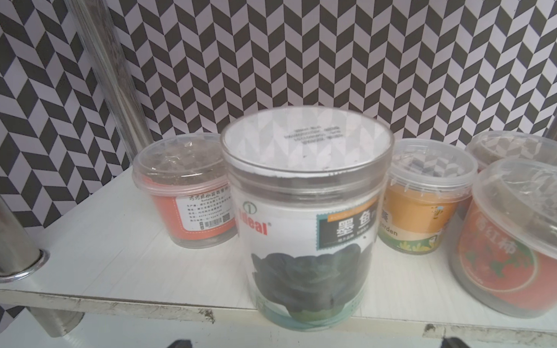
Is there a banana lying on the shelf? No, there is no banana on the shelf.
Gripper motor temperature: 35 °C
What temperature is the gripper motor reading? The gripper motor is reading 35 °C.
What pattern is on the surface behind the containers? It has a black and white zigzag pattern of slanted blocks.
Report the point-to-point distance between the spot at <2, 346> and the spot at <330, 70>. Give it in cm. 45.6
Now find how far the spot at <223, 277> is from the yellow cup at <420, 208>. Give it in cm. 17.9
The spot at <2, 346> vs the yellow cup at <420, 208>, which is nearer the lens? yellow cup at <420, 208>
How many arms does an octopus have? An octopus has eight arms.
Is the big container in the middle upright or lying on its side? upright
